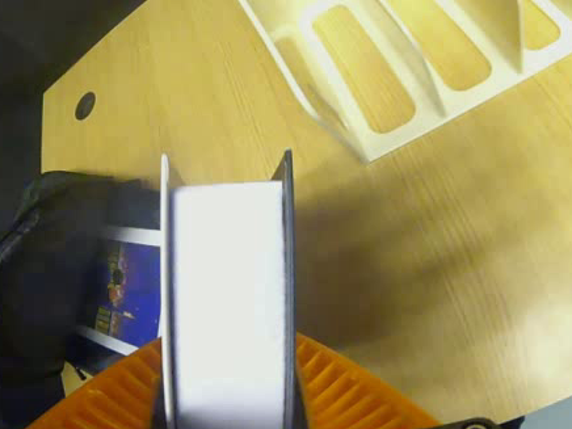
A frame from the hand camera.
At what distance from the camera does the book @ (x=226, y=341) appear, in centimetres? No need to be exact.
12

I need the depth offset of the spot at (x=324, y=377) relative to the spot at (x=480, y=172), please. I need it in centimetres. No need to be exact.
-20

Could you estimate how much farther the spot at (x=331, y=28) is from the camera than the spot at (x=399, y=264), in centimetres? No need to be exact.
6

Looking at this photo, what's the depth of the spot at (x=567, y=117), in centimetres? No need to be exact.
28

